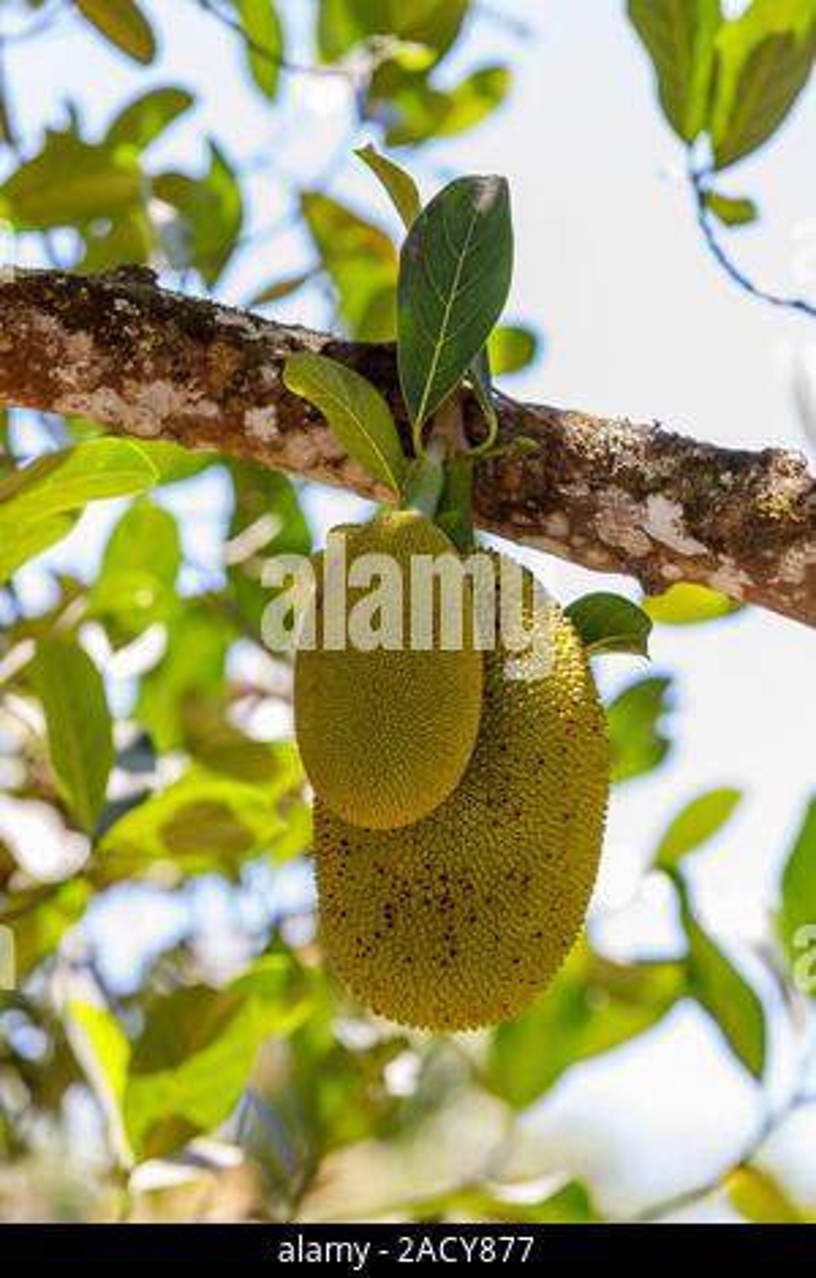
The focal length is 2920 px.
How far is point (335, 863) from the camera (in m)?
1.443
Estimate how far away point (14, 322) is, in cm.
151.8
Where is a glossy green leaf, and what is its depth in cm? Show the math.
Location: (452, 289)
Opposite edges: (414, 430), (480, 178)
Size in pixels = sqrt((480 - 414)^2 + (430 - 178)^2) = 260 px
True size: about 13.0 cm
Distance = focal length * true size / size in pixels = 2920 * 13.0 / 260 = 146.0 cm
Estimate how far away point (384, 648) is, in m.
1.381
